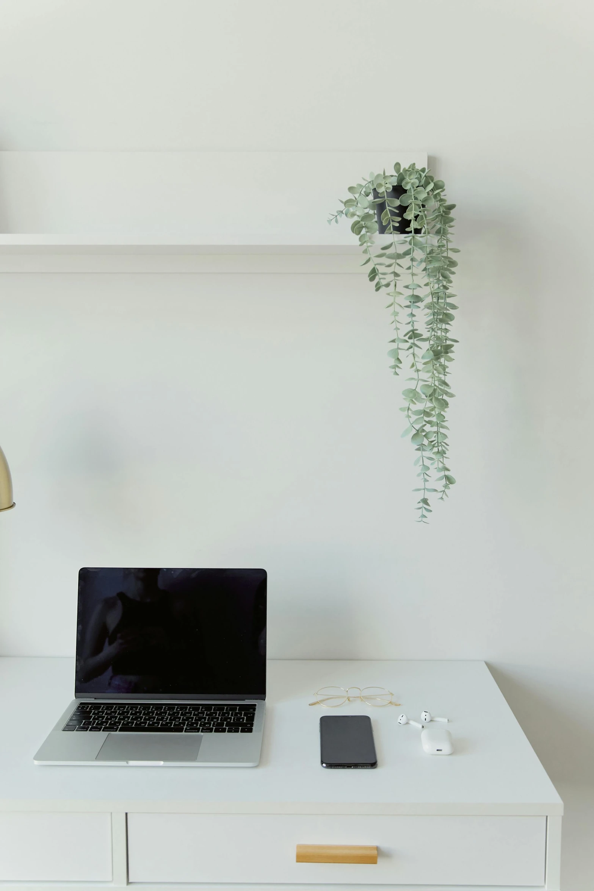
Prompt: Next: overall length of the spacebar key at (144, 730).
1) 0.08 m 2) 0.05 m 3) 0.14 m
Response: 1

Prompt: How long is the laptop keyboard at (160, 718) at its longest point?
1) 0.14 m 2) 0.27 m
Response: 2

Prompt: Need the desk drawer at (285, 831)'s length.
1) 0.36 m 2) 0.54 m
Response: 2

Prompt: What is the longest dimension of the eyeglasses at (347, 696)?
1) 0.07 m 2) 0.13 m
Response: 2

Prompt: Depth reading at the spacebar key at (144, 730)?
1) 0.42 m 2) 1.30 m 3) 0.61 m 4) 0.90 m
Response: 2

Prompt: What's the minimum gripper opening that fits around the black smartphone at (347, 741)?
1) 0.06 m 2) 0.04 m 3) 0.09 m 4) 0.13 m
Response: 3

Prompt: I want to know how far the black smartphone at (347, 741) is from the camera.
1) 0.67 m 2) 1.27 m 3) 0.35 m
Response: 2

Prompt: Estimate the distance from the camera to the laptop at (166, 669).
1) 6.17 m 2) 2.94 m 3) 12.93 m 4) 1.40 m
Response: 4

